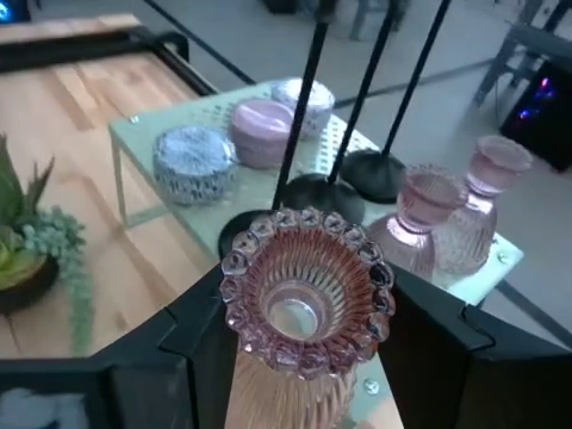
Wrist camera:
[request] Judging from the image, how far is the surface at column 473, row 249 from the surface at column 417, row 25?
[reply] 393.8 cm
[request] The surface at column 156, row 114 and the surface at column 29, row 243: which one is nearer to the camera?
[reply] the surface at column 29, row 243
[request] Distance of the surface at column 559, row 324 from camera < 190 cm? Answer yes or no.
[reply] yes
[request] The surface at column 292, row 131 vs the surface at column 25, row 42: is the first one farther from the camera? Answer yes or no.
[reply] no
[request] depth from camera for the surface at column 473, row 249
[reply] 29.2 cm
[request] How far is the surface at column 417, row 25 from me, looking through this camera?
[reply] 362.9 cm
